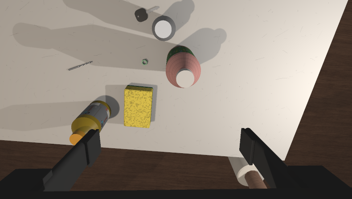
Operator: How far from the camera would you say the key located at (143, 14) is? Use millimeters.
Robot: 425 mm
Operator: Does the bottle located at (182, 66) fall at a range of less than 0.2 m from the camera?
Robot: no
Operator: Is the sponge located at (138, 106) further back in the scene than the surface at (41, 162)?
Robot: no
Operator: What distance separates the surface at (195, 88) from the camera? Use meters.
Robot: 0.500 m
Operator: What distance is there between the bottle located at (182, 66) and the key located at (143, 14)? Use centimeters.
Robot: 18.7 cm
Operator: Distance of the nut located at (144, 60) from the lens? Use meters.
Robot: 0.462 m
